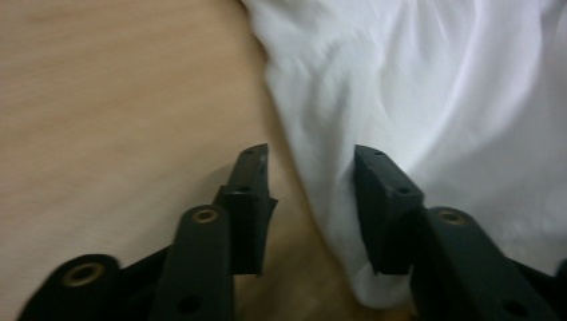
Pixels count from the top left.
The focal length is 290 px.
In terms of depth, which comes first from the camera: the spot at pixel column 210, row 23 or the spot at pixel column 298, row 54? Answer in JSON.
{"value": "spot at pixel column 298, row 54"}
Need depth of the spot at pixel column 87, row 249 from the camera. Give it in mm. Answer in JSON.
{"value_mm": 97}
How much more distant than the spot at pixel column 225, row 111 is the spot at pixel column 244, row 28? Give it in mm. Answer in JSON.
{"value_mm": 26}
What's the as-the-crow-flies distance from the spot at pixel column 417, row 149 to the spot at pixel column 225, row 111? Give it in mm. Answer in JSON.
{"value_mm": 89}
